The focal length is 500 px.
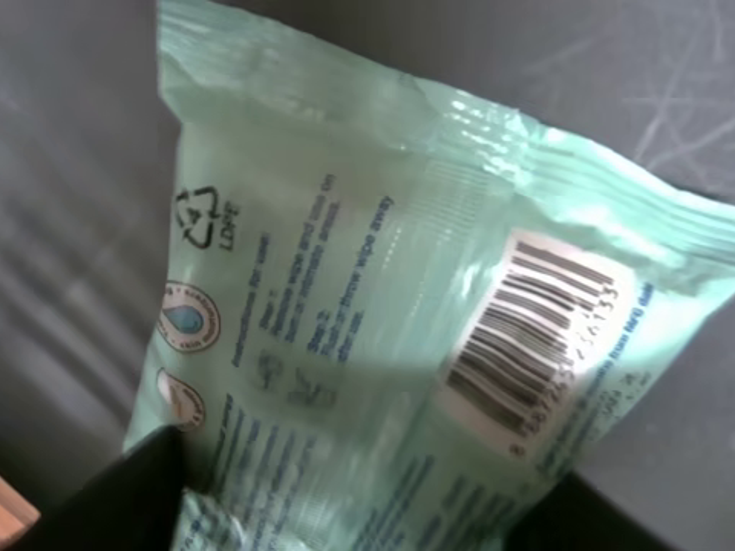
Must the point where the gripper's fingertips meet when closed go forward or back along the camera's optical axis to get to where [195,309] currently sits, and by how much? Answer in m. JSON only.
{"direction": "back", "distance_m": 0.017}

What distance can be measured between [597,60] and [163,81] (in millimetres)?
69

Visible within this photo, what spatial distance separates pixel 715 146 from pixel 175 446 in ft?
0.310

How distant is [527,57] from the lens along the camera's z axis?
77 mm

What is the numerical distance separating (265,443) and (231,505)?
13mm

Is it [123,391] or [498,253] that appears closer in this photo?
[498,253]

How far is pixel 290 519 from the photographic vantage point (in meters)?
0.081

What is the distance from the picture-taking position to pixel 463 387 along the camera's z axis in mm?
76

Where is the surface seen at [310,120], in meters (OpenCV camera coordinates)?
(-0.009, -0.024, 0.077)

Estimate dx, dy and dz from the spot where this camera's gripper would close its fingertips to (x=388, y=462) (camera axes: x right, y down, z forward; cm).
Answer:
(1.1, -0.5, -1.7)

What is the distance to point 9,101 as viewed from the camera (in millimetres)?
94

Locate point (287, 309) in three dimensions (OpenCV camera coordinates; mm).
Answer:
(-13, 5, 77)

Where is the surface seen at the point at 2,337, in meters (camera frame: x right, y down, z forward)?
(-0.088, 0.015, 0.112)

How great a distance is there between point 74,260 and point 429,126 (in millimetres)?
81

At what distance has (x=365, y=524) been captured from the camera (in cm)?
7.9

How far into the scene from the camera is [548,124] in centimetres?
7.7

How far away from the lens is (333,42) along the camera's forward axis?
79 millimetres

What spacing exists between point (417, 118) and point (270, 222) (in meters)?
0.027

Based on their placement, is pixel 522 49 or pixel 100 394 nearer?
pixel 522 49

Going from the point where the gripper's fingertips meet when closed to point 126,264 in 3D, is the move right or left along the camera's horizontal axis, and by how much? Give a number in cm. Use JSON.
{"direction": "left", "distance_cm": 4.3}

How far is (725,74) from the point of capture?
0.240ft

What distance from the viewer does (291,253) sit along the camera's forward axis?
76 mm

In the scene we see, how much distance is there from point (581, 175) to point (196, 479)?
7.7 cm

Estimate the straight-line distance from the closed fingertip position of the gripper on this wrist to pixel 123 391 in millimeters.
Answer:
53

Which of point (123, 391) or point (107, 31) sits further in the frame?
point (123, 391)
